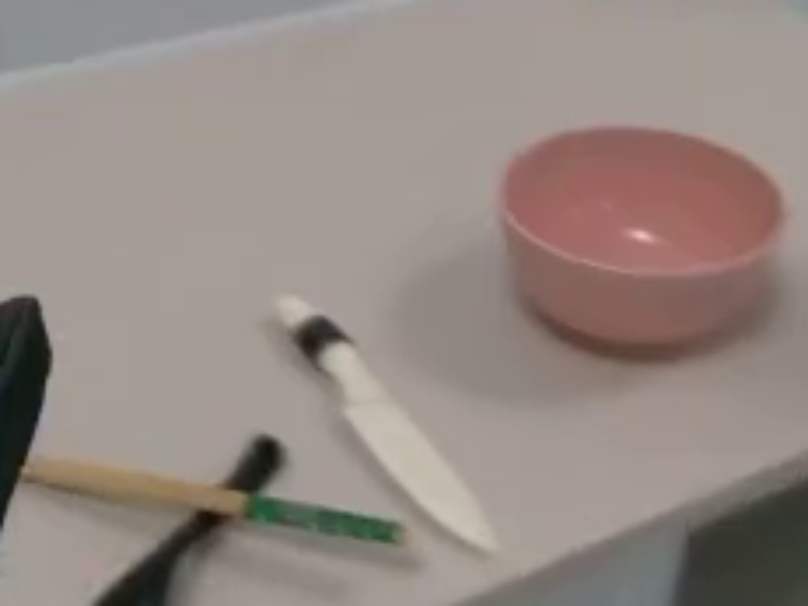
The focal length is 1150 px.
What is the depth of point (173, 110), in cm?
82.5
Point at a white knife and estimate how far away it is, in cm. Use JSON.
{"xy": [383, 425], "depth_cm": 54.9}
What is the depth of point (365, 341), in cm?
61.4
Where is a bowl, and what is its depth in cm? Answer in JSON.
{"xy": [638, 208], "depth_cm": 65.4}
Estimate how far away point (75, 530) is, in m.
0.509
